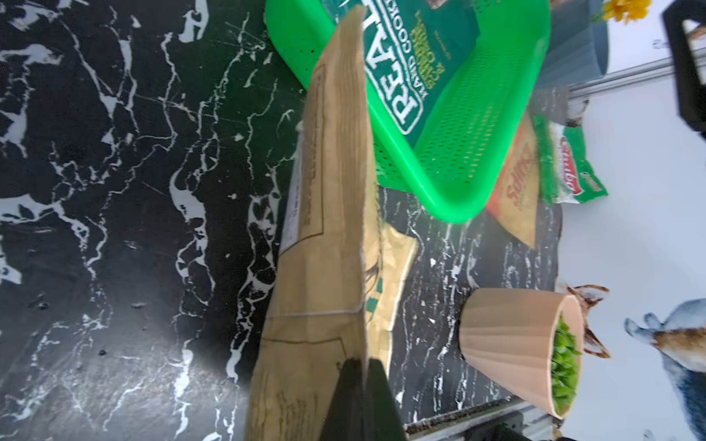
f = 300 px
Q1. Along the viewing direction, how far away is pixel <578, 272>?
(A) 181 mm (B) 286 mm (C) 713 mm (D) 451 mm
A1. (C)

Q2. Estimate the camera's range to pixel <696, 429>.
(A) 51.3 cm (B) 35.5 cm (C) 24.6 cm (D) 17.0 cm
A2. (A)

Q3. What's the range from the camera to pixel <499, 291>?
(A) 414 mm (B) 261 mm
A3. (A)

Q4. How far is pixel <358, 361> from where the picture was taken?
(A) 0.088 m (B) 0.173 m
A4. (A)

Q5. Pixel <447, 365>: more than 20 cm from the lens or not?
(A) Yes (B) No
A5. (A)

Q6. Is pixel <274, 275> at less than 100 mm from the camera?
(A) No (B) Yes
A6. (A)

